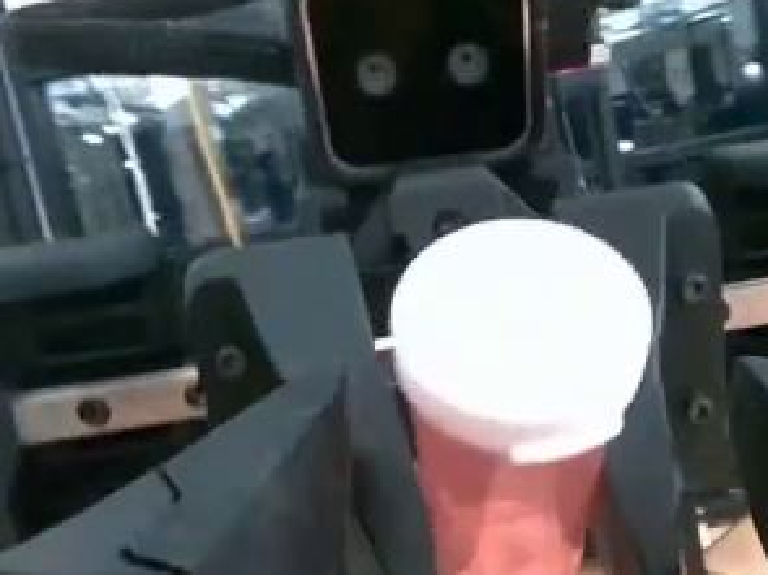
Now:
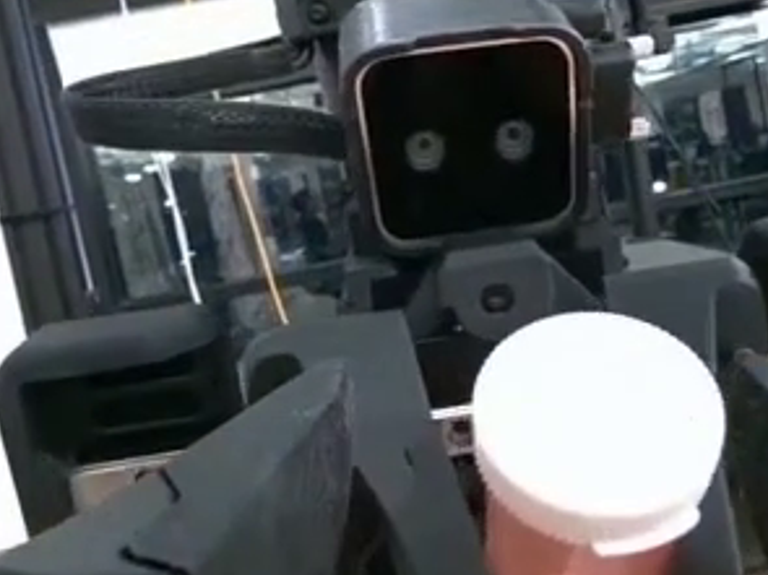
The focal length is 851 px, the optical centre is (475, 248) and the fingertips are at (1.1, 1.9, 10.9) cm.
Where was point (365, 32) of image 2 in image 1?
out of view
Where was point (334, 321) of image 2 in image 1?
[277, 245]
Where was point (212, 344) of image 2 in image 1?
[158, 271]
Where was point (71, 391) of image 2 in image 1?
[13, 319]
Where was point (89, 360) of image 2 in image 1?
[28, 284]
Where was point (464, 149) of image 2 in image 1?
[416, 73]
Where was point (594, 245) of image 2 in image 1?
[550, 174]
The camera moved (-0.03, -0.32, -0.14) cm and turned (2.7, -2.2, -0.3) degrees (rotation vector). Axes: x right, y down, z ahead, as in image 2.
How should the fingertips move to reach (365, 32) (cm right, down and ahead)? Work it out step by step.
Match in image 1: out of view, so can't triangulate
Depth ≈ 15.5 cm
Right of the camera = (x - centre x) × depth / focal length = (365 - 475) × 15.5 / 851 = -2.0 cm
Down from the camera = (y - centre y) × depth / focal length = (32 - 248) × 15.5 / 851 = -3.9 cm
From the fingertips = (right, down, depth) - fingertips = (-2.0, -3.9, 15.5) - (1.1, 1.9, 10.9) = (-3.1, -5.8, 4.6) cm
Is that point where the fingertips would close? no
